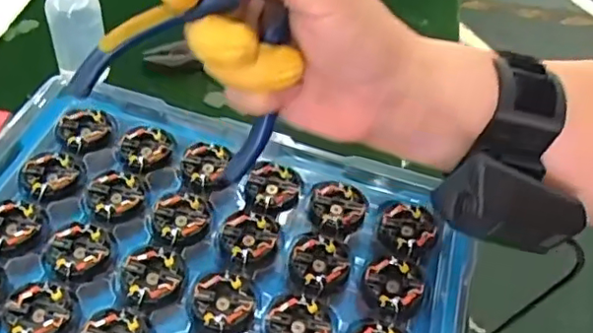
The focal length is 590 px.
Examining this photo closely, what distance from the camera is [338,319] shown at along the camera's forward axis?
291 mm

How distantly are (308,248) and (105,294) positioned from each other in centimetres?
10.6

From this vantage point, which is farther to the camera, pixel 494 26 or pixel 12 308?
pixel 494 26

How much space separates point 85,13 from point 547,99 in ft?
0.919

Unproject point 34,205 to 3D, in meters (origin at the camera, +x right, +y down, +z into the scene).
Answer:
(-0.143, 0.021, 0.314)

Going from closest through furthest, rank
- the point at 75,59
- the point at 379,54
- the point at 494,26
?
the point at 379,54
the point at 75,59
the point at 494,26

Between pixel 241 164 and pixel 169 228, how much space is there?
5.9cm

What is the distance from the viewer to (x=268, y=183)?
0.340 metres

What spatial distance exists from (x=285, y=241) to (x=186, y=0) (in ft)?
0.459

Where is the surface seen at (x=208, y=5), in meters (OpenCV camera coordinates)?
(-0.037, -0.068, 0.246)

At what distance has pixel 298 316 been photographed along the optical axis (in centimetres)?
29.2

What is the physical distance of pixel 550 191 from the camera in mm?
275

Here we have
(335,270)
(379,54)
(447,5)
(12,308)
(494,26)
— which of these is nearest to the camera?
(379,54)

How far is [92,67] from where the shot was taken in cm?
24.3

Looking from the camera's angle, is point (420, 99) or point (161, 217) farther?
point (161, 217)

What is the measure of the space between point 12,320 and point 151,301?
0.064 metres

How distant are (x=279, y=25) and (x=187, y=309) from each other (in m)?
0.142

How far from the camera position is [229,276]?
0.298 meters

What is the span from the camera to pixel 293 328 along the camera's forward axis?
0.290 metres

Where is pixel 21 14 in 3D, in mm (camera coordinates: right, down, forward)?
(-221, -122, 459)

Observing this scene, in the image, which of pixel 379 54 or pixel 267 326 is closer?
pixel 379 54

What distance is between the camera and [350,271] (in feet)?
1.005

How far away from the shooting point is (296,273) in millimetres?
305
